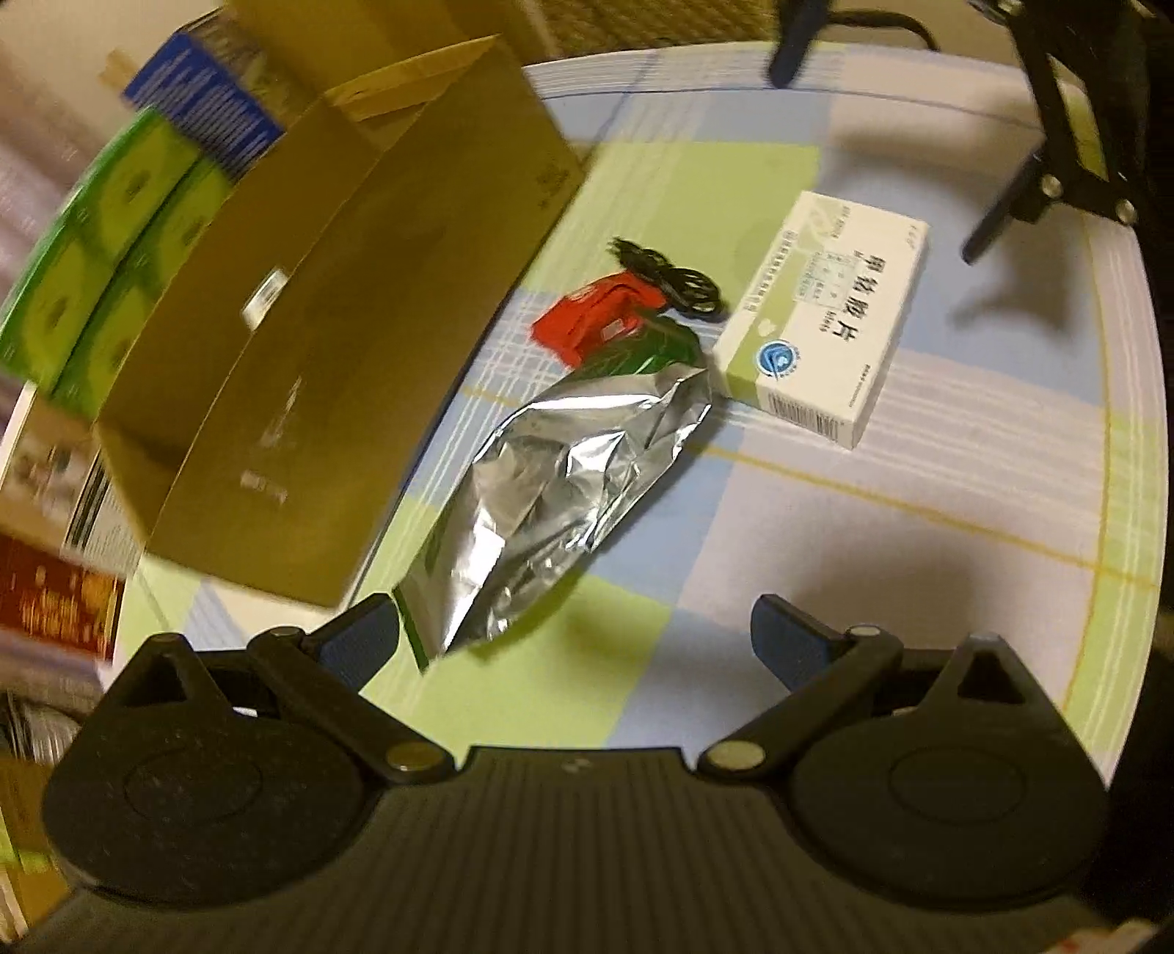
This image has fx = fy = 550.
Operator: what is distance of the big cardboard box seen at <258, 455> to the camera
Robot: 22.6 cm
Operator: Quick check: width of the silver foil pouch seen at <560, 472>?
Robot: 6.5 cm
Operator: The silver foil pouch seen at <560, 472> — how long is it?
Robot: 17.9 cm
